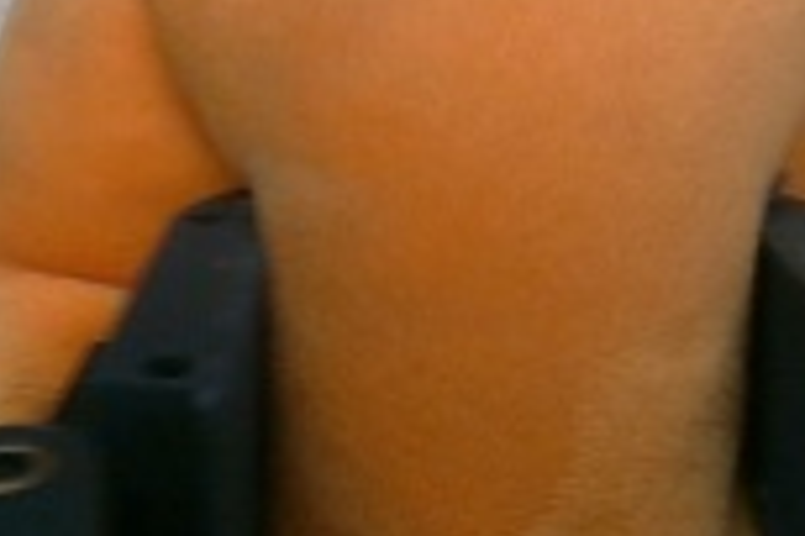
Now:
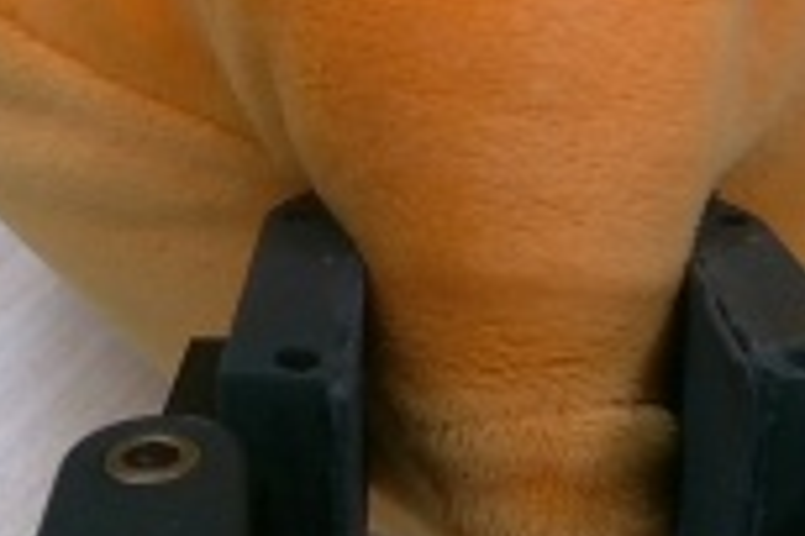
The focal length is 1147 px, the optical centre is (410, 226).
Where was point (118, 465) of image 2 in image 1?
on the gripper
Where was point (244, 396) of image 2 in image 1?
on the gripper
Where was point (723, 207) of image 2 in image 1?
on the gripper
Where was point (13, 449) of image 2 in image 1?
out of view
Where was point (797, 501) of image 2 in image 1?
on the gripper
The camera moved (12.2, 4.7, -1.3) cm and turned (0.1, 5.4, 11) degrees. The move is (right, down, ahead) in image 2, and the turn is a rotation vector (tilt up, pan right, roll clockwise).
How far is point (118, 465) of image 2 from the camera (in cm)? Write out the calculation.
Same point in image 1: it moves with the camera, so can't triangulate
Depth ≈ 7.0 cm
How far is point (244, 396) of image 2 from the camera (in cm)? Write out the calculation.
Same point in image 1: it moves with the camera, so can't triangulate
Depth ≈ 7.4 cm
